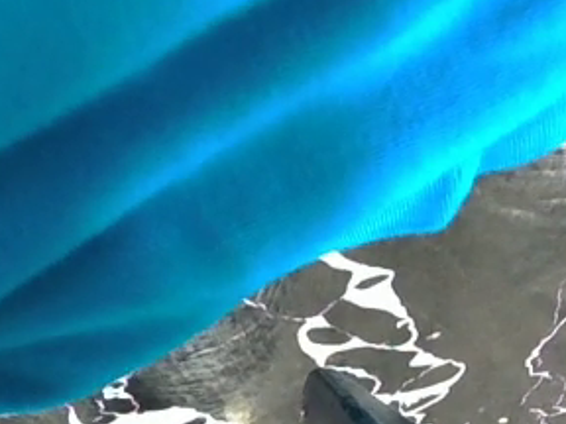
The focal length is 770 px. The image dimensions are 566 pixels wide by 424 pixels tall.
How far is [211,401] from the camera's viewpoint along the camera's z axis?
0.591 ft

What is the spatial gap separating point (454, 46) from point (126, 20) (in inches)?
1.64

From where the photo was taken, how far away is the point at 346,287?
0.159 metres

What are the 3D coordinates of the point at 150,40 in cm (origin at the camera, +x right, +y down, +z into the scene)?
(-1.3, -1.7, 7.7)

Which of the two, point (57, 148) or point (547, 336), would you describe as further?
point (547, 336)

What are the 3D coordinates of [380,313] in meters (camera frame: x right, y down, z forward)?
(0.021, 0.022, 0.172)

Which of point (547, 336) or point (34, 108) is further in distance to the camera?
point (547, 336)

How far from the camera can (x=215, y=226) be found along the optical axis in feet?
0.326

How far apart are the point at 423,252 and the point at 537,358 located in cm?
8.4

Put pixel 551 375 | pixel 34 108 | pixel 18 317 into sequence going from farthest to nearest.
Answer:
pixel 551 375 → pixel 18 317 → pixel 34 108

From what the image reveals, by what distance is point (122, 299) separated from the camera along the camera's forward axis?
102mm

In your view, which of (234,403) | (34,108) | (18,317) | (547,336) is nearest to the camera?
(34,108)

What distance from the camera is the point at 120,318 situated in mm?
107

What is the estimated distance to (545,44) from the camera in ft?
0.334

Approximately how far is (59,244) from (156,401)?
0.090m

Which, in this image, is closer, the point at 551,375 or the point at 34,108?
the point at 34,108

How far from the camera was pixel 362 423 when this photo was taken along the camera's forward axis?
109 mm

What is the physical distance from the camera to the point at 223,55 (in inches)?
3.24

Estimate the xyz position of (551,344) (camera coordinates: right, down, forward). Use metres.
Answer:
(0.071, 0.036, 0.217)

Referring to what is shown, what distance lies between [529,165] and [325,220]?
0.056m

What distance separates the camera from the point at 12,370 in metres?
0.111

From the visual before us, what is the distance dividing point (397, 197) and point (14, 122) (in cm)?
5.7
